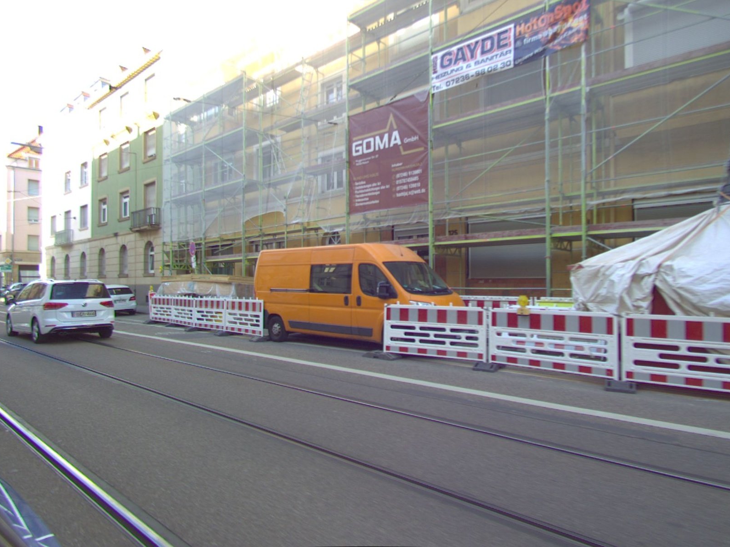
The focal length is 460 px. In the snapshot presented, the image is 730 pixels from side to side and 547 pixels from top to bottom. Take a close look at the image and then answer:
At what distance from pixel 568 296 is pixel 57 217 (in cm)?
4309

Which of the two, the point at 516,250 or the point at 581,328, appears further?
the point at 516,250

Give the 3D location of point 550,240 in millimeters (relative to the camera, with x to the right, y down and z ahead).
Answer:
(4426, -765, 10784)

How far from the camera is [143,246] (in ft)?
92.0

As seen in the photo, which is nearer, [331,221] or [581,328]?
[581,328]

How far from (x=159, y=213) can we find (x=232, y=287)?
1416cm

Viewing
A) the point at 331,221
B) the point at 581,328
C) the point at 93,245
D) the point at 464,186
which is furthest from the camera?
the point at 93,245

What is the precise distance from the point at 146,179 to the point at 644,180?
87.9 feet

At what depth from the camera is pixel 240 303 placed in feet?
42.7

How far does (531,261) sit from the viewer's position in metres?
12.2

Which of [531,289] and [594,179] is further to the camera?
[531,289]

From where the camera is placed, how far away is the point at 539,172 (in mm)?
11889

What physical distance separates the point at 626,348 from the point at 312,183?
39.9 feet

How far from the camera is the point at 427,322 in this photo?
8.66 metres

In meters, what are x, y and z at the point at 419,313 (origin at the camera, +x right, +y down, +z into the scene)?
(1.05, 0.75, 8.78)

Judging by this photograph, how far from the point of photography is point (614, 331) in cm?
660

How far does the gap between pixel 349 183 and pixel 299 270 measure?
3.89 metres

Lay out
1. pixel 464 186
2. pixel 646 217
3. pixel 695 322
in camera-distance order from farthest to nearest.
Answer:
pixel 464 186 > pixel 646 217 > pixel 695 322

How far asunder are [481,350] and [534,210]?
3.28 meters

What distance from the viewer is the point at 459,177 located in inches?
531

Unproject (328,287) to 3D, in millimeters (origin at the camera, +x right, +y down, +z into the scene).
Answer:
(-891, 344, 11118)

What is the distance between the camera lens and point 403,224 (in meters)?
12.6

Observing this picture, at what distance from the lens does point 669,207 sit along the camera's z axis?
10097mm
